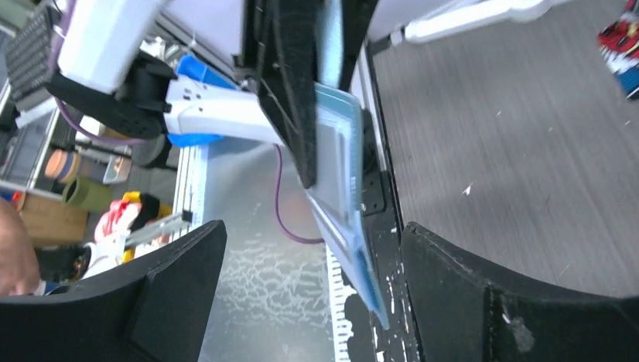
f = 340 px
Tell me which of the spot at [608, 322] and the spot at [53, 33] sits nearer to the lens.
Should be the spot at [608, 322].
Please give distance of the spot at [387, 139] from the spot at [330, 265].
approx 23.2 cm
Which is the more faraway one, the spot at [330, 265] or the spot at [229, 301]?
It's the spot at [229, 301].
closer one? the spot at [254, 22] / the spot at [452, 132]
Pretty sure it's the spot at [254, 22].
is the camera less than 90 cm away from the spot at [387, 139]
Yes
